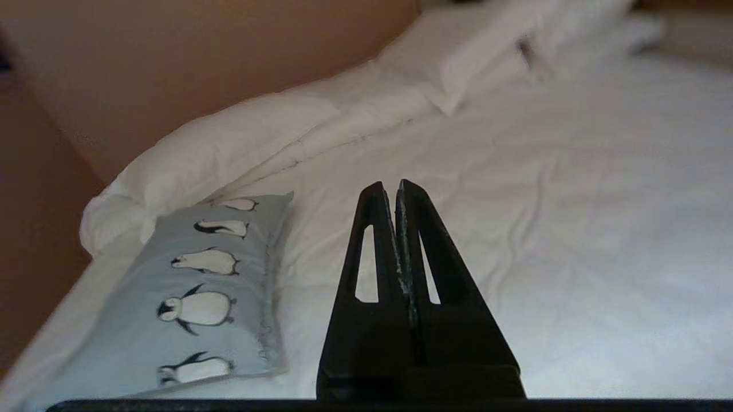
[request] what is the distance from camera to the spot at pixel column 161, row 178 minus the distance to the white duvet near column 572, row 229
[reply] The gap is 36.5 cm.
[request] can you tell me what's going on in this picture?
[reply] a black gripper is in front of a bed with rumpled white bedding, with a penguin cushion on the left and white pillows farther back.
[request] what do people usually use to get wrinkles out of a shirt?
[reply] an iron or a steamer
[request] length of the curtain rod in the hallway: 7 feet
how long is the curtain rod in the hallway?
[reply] the curtain rod in the hallway is 7 feet long.
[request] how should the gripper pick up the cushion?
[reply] pinch a soft edge or corner of it and lift gently.
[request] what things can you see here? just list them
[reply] bed, white bedding, patterned cushion, white pillows, black gripper, wall
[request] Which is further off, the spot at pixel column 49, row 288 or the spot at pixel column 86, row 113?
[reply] The spot at pixel column 86, row 113 sits farther back.
